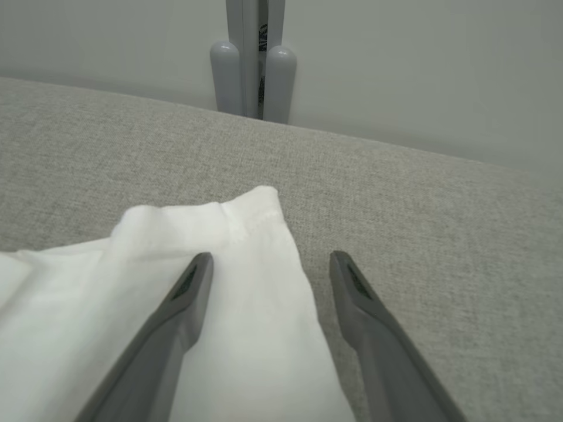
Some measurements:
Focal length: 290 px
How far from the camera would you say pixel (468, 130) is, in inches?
It's roughly 16.9 in from the lens.
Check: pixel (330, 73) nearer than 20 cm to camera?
No
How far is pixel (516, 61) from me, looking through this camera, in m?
I'd estimate 0.346 m.
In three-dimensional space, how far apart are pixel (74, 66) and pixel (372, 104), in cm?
Around 44.5 cm, point to point.
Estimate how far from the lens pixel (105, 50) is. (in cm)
It's 40.6 cm away.
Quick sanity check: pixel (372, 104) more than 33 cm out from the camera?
Yes
